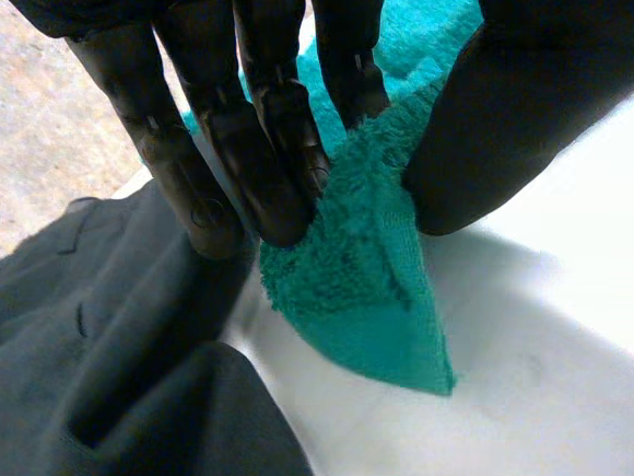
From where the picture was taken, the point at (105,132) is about 21.8 inches away.
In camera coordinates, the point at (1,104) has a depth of 19.7 inches.
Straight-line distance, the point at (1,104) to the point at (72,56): 3.8 inches.
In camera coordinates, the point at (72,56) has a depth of 20.4 inches.
